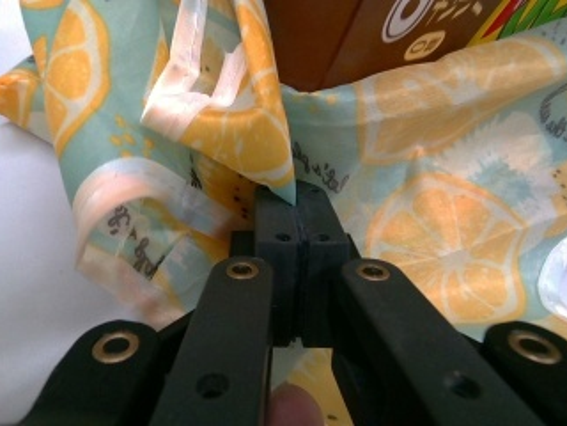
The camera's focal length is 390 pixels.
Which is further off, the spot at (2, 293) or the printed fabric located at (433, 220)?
the printed fabric located at (433, 220)

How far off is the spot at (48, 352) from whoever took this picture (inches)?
4 inches

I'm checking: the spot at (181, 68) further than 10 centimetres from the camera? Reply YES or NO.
NO

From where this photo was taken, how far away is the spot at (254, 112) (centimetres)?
8 centimetres

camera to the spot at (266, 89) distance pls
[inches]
3 inches

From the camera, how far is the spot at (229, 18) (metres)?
0.09 metres

